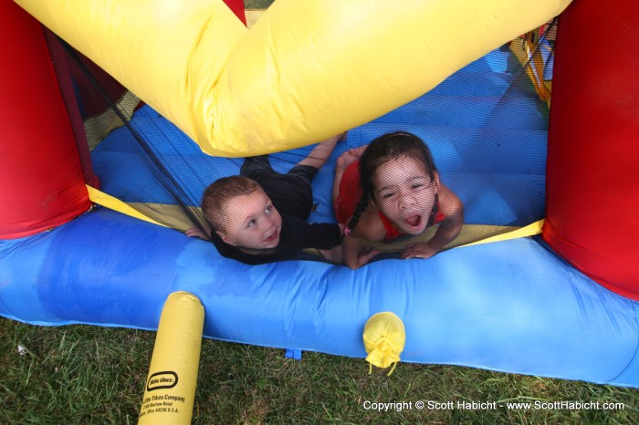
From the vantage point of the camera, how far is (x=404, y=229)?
1.37 meters

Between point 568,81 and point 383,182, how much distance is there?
54 cm

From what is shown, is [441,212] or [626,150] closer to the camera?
[626,150]

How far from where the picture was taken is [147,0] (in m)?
0.93

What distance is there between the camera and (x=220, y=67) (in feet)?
3.07

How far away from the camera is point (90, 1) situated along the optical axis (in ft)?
3.09

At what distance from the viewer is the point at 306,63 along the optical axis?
2.77 feet

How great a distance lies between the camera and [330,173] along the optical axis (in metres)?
1.51

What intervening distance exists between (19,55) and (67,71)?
149 mm

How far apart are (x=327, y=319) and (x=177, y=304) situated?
45 centimetres

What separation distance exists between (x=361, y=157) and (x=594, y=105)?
0.62 metres

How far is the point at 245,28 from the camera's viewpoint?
102 centimetres

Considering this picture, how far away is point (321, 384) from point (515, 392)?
59cm

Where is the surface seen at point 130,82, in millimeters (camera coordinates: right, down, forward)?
(-430, -295, 1007)

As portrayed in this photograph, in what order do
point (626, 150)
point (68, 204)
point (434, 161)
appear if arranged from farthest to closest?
point (68, 204) → point (434, 161) → point (626, 150)

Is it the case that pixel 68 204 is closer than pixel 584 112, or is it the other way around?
pixel 584 112

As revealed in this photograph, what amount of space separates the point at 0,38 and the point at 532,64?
4.70ft

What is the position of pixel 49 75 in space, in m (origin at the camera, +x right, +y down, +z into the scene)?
(-0.84, -0.43, 1.37)

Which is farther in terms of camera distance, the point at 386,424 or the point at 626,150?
the point at 386,424

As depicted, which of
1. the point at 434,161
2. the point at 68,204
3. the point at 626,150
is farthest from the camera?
the point at 68,204

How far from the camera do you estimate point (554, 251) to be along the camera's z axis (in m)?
1.34

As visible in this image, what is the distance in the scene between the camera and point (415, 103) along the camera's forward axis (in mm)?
1190

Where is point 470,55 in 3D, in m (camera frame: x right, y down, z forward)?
(0.30, -0.31, 0.88)
